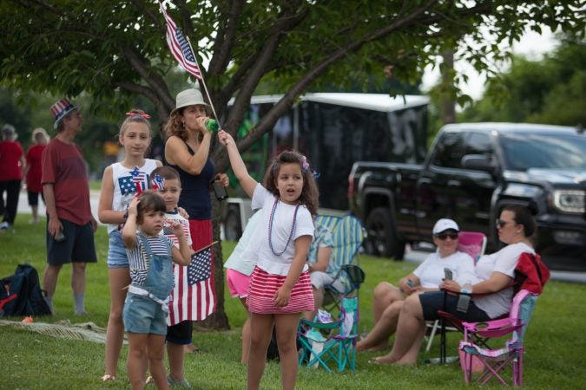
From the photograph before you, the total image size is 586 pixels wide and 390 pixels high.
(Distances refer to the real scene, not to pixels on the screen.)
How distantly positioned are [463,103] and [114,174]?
697cm

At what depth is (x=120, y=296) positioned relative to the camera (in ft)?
32.7

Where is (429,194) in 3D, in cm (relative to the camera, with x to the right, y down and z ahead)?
(192, -1, 2335)

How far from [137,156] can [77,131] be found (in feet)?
14.9

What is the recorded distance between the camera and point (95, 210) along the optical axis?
142 ft

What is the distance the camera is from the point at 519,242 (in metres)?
12.7

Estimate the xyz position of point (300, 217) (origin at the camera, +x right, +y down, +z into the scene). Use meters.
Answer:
(0.04, 0.13, 9.33)

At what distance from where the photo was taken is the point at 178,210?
32.2 ft

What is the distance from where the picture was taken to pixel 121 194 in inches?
402

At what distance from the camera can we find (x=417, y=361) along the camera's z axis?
13.4m

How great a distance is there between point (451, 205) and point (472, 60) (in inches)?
244

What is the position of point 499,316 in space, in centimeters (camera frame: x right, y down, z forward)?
(159, 94, 1273)

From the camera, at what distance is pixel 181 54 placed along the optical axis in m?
11.6

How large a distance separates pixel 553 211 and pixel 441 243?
6.50 metres

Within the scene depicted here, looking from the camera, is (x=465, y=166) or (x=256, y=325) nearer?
(x=256, y=325)

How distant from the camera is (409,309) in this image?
43.3ft

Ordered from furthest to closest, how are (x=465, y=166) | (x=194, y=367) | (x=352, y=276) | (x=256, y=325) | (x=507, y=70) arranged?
1. (x=507, y=70)
2. (x=465, y=166)
3. (x=352, y=276)
4. (x=194, y=367)
5. (x=256, y=325)

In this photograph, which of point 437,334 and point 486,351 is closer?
point 486,351

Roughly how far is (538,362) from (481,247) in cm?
153

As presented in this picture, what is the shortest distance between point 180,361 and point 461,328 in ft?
11.3

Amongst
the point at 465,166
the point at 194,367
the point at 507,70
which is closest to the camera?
the point at 194,367

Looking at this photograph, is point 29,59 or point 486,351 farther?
point 29,59

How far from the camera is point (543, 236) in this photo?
66.7 feet
